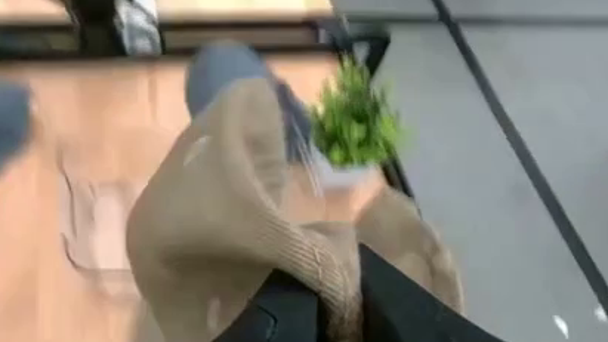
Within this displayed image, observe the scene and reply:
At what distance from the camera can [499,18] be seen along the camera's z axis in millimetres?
2509

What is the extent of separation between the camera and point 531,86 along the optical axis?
7.395ft

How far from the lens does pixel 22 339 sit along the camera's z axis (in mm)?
454

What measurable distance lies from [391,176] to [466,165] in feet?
4.367

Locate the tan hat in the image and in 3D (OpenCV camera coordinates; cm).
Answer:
(301, 261), at (-0.1, 1.6, 8.7)

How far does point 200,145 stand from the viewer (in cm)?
11.3

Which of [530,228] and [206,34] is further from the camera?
[530,228]

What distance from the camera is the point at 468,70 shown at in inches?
87.48

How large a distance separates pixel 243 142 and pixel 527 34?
107.13 inches

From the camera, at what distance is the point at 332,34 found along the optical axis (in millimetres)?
784

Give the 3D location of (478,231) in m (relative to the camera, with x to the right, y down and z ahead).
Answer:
(0.617, 0.216, 1.719)

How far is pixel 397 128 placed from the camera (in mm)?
540

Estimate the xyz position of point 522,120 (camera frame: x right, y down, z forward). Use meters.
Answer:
(0.941, -0.216, 2.108)

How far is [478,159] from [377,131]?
1514mm

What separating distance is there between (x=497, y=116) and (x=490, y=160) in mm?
265

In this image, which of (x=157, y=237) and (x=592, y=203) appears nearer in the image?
(x=157, y=237)

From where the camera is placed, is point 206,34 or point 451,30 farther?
point 451,30

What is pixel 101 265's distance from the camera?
513mm
